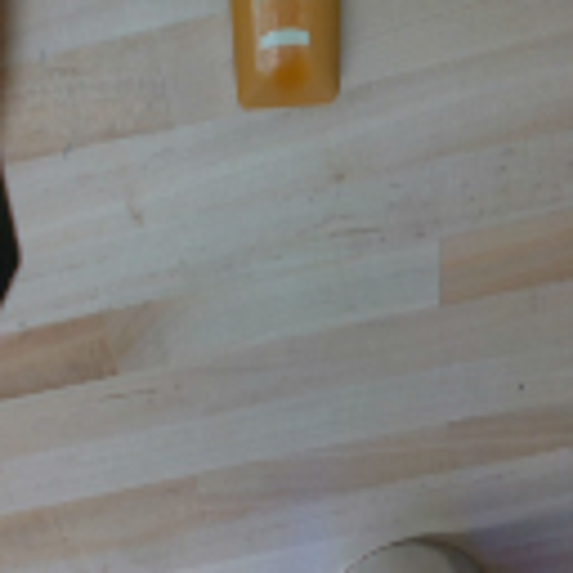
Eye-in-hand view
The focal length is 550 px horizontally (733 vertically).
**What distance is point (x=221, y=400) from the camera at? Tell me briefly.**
The distance from the camera to point (x=221, y=400) is 34.6 cm.

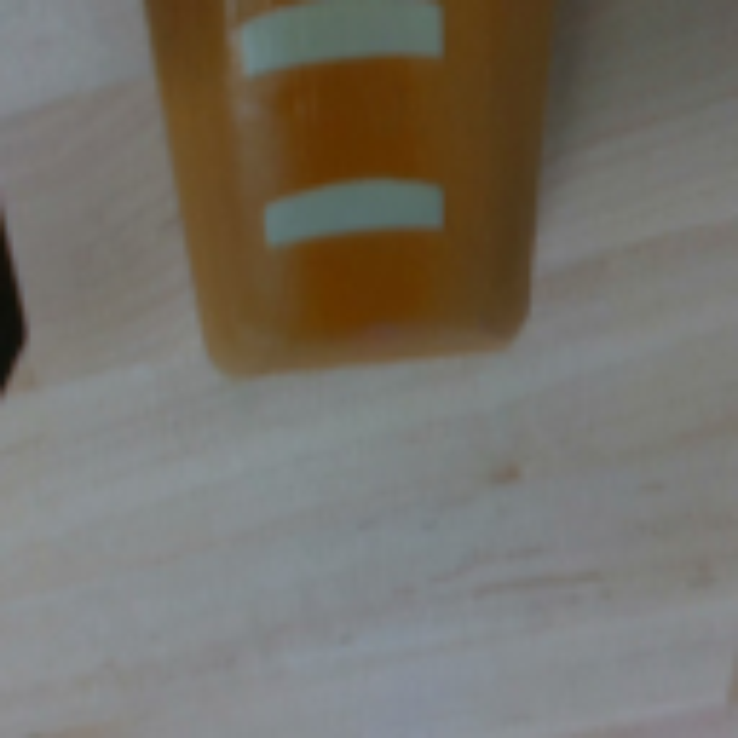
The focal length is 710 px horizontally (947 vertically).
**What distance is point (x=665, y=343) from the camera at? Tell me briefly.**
The distance from the camera to point (x=665, y=343) is 13.3 cm.

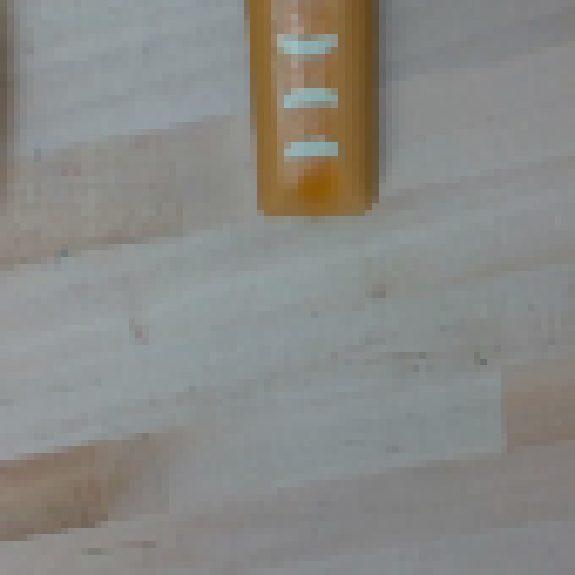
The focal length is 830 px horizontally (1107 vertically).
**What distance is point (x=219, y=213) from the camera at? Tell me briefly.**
The distance from the camera to point (x=219, y=213) is 36.3 cm.

